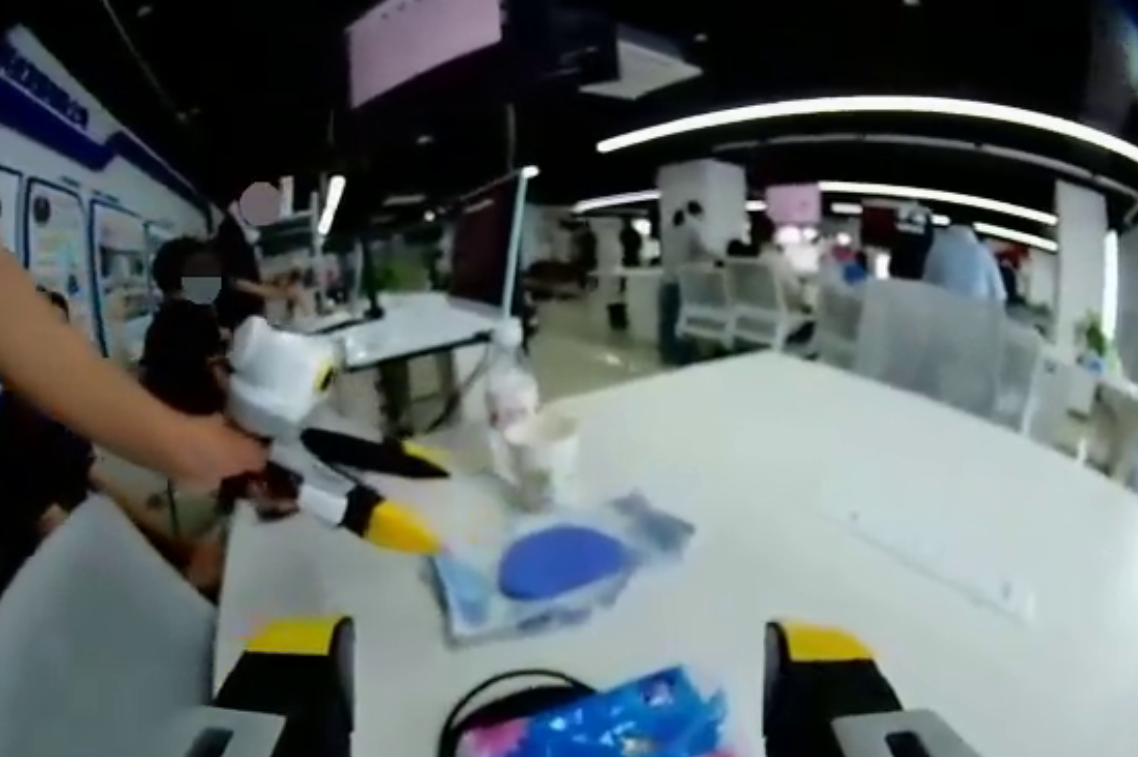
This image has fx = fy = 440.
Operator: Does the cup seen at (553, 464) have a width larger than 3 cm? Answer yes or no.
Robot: yes
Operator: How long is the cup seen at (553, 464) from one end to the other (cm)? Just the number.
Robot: 9.6
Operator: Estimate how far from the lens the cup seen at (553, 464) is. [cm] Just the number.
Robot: 41.6
